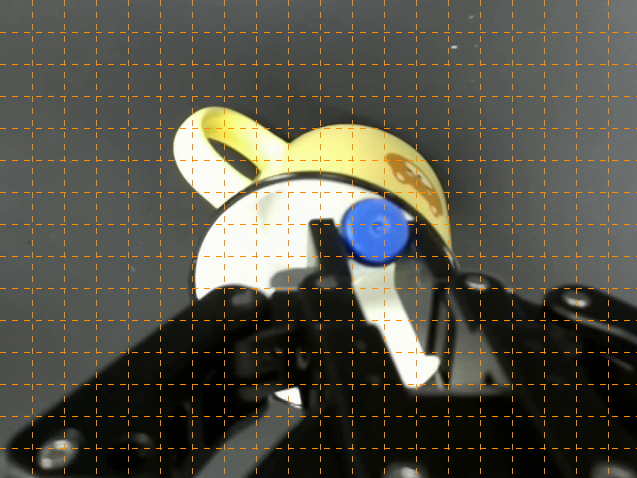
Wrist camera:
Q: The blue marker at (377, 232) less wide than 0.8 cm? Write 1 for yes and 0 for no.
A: 0
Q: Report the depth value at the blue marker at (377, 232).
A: Around 16.1 cm
